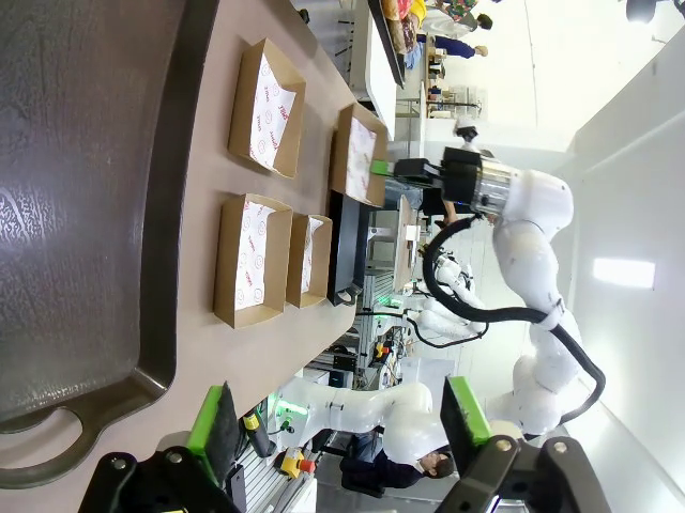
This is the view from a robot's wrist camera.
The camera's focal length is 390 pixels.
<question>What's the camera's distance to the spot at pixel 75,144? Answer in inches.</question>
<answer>8.0 inches</answer>
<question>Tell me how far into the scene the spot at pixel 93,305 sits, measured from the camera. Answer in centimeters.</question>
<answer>23.5 centimeters</answer>
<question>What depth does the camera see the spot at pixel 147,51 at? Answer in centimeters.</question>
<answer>24.9 centimeters</answer>
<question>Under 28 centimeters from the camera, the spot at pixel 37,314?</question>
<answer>Yes</answer>
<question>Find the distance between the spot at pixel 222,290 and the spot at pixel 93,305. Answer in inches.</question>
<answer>6.6 inches</answer>
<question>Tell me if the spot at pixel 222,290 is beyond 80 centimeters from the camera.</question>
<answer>No</answer>
